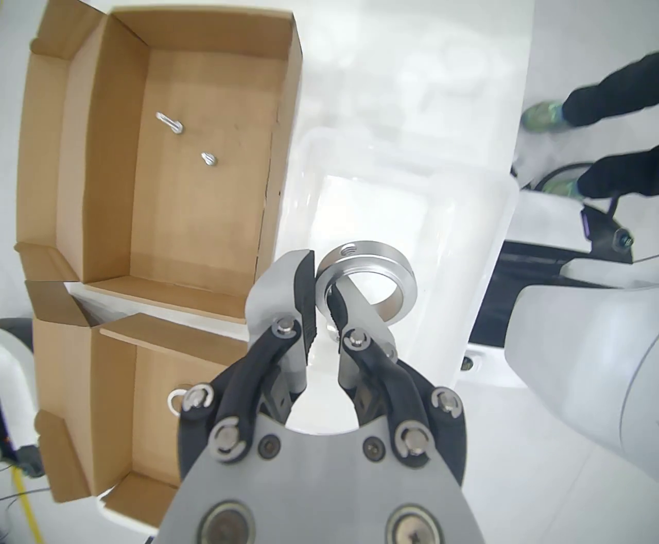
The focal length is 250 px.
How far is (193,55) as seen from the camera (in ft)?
0.95

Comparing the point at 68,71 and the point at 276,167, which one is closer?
the point at 276,167

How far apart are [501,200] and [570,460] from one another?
196.8 centimetres

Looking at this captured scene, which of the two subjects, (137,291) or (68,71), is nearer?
(137,291)

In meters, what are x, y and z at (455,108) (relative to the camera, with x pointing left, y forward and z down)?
(-0.162, 0.286, -0.202)

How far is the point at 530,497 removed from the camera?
1.31 m

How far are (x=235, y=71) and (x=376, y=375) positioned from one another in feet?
1.24

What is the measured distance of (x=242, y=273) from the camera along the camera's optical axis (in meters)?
0.34

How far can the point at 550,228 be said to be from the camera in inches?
25.07

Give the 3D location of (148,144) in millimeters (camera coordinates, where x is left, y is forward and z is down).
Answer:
(231, 315, -174)

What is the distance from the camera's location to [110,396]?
34.3 cm

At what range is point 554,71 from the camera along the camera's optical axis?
89.8 cm

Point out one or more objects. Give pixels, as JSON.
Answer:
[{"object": "silver metal ring collar", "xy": [366, 281]}]

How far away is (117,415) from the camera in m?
0.36

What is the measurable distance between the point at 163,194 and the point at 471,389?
1.39 m

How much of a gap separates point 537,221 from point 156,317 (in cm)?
89.7

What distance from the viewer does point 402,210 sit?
310mm

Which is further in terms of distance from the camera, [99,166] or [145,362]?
[145,362]
